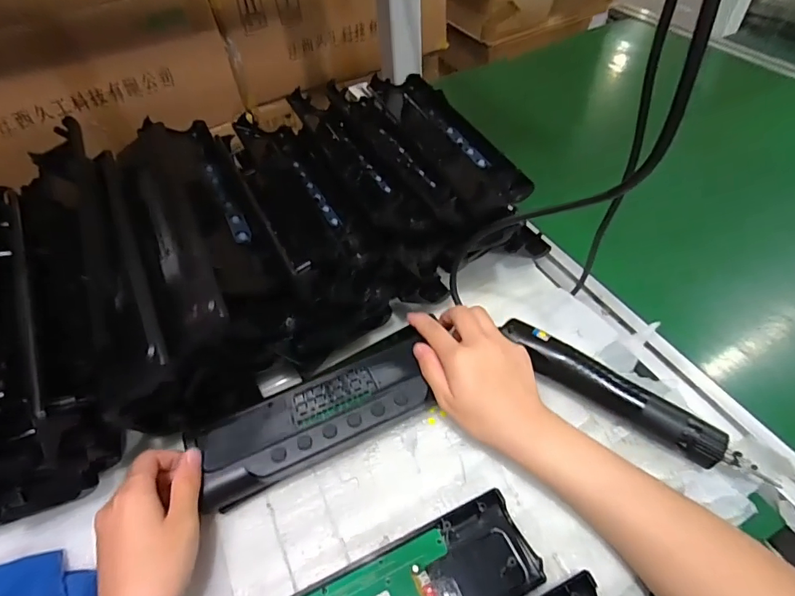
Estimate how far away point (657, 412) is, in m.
0.382
